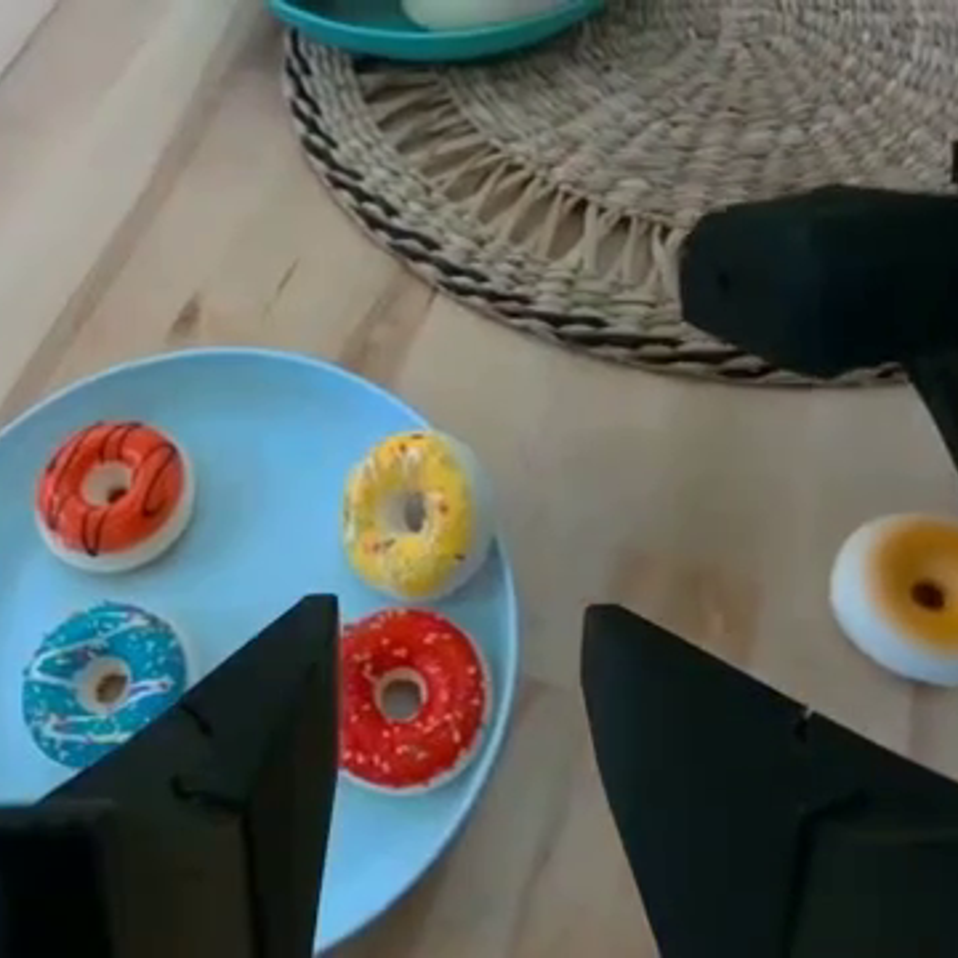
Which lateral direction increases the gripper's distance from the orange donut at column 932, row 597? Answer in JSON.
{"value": "left"}
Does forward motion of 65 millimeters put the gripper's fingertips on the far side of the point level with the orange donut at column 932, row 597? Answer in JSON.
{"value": false}
